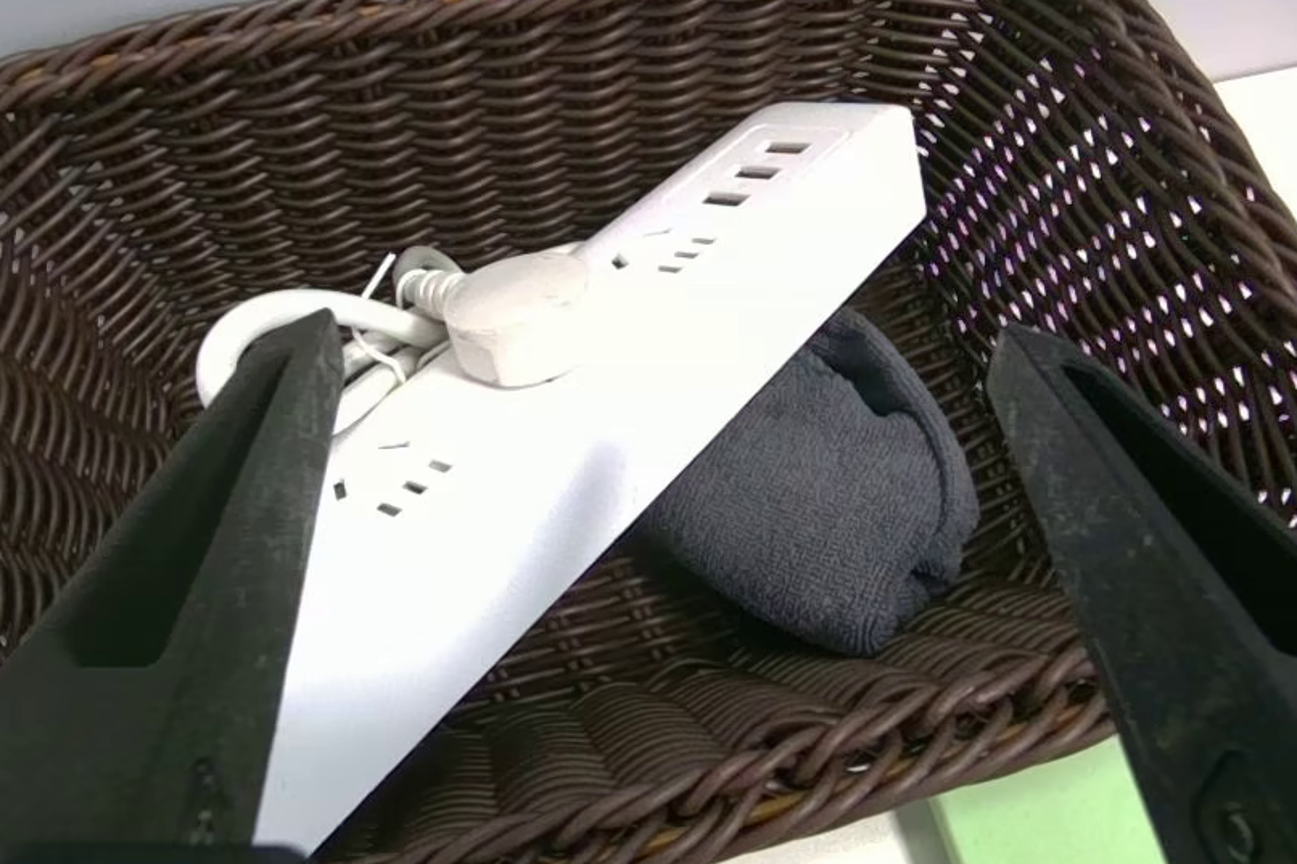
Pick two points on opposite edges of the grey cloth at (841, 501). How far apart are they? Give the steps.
Actual span ~ 6.9 cm
Endpoints: (741, 608), (934, 403)
Span in the image = sqrt((934 - 741)**2 + (608 - 403)**2) = 282 px
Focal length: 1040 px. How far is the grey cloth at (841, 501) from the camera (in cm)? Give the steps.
Depth = focal length * actual span / span in the image = 1040 * 6.9 / 282 = 25.4 cm
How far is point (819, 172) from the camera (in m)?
0.251
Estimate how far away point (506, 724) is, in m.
0.252
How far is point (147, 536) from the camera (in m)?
0.086
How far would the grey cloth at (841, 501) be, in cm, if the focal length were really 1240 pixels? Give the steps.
Depth = focal length * actual span / span in the image = 1240 * 6.9 / 282 = 30.3 cm
